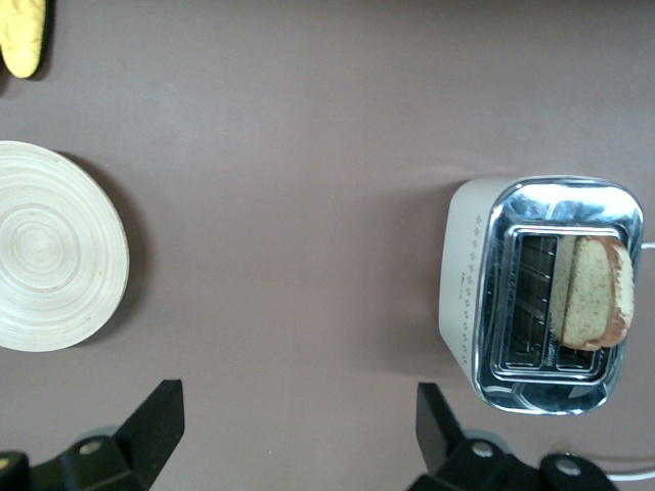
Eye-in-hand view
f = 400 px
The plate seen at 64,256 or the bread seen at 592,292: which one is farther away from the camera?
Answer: The farther one is the plate.
